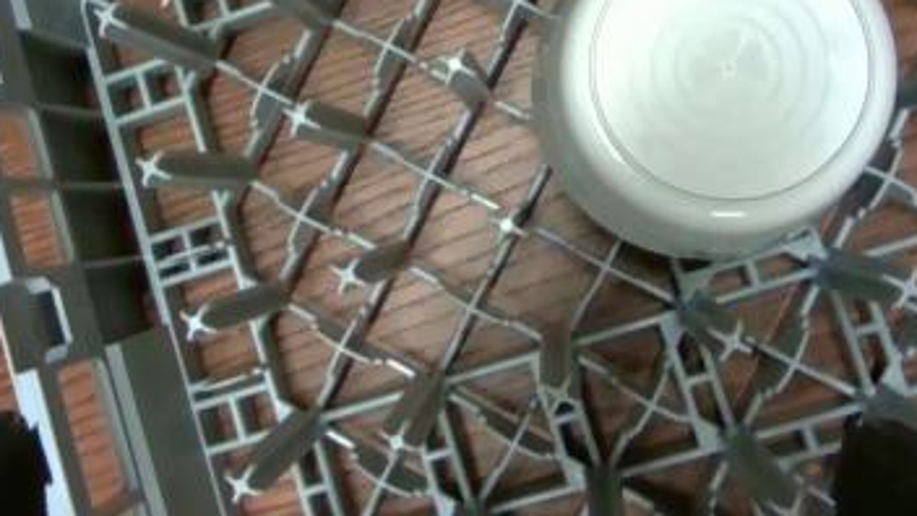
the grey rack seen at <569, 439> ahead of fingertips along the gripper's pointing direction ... 18.5 centimetres.
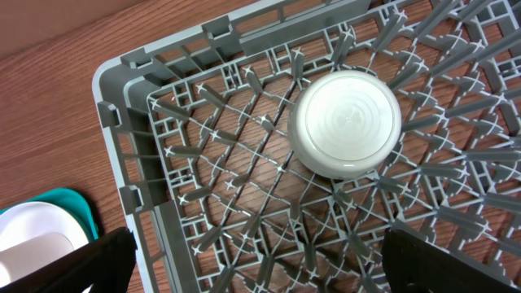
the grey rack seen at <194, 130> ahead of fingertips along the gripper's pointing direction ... 26.9 centimetres.
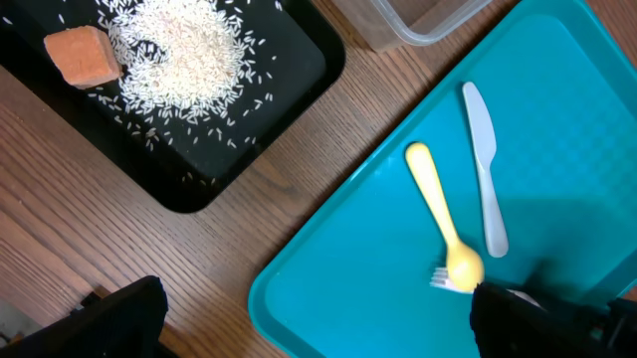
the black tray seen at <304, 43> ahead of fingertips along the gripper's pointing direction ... 22.3 centimetres.
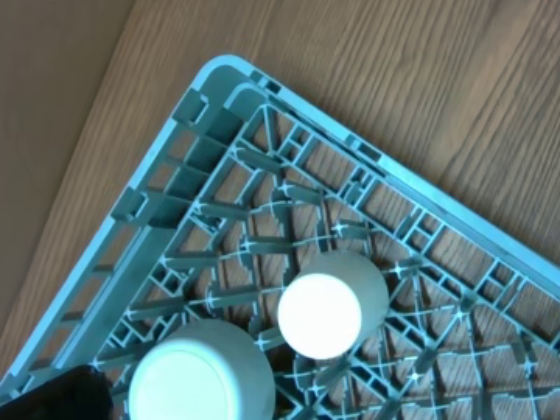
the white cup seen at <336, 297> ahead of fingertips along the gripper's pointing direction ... 20.5 centimetres.
